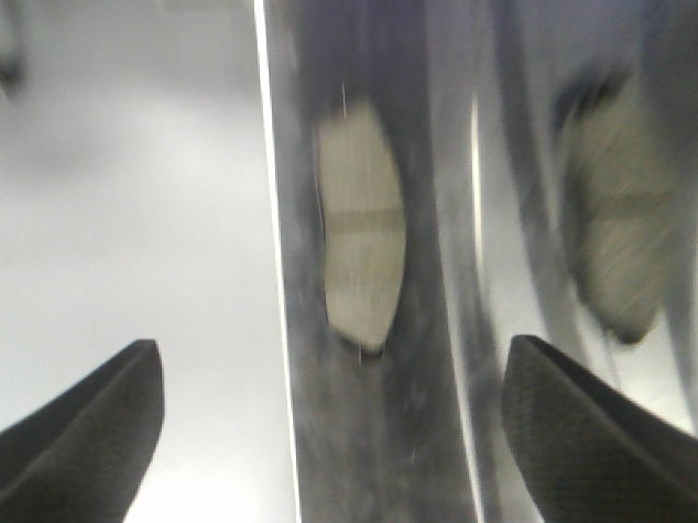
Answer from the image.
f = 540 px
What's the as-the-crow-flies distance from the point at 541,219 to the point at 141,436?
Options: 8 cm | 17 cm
17 cm
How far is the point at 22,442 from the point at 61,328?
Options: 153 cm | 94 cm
94 cm
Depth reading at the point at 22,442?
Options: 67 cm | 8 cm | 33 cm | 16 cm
8 cm
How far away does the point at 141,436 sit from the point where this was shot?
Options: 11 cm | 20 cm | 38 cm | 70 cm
11 cm
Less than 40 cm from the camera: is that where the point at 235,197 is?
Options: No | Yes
No
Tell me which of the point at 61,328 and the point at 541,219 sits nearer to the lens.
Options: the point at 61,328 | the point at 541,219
the point at 541,219
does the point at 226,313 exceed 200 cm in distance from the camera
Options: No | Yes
No
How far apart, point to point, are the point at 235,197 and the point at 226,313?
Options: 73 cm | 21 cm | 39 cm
21 cm
